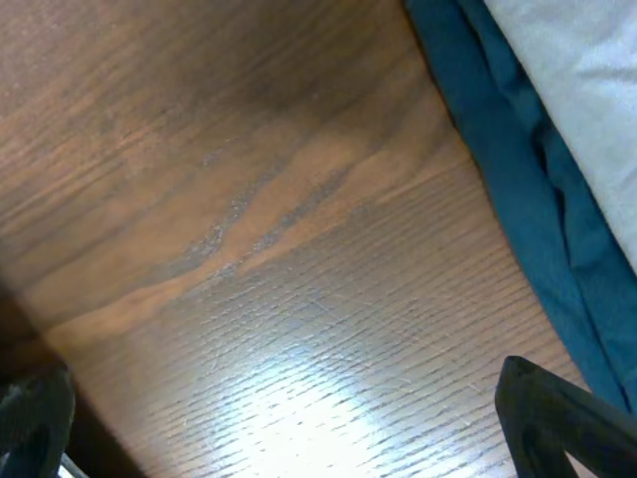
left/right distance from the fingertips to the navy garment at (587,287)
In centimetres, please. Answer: Best guess: 14 cm to the right.
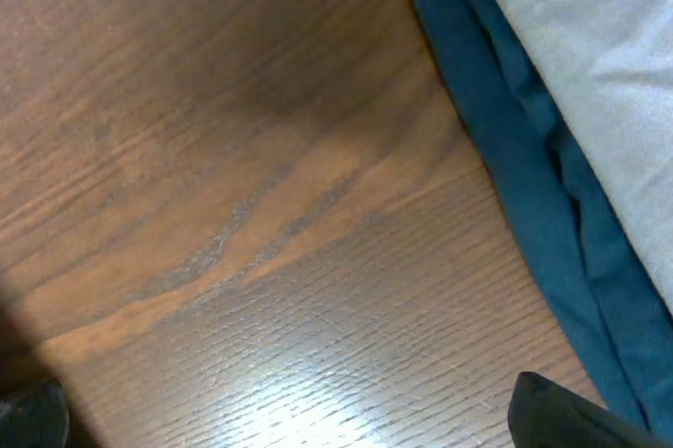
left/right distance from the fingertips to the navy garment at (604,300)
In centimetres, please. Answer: Best guess: 14 cm to the right.
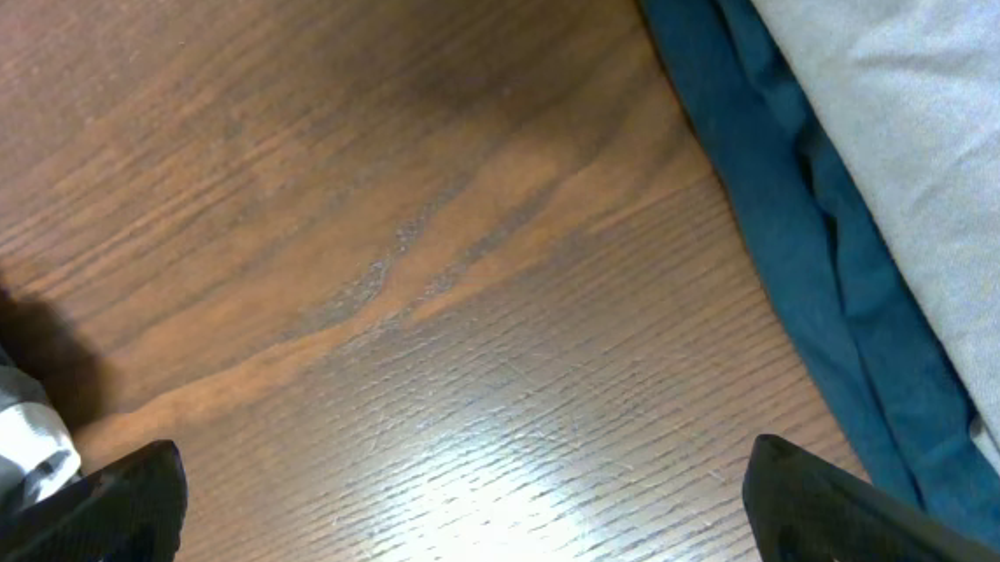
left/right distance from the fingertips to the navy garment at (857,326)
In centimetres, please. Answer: Best guess: 13 cm to the right.
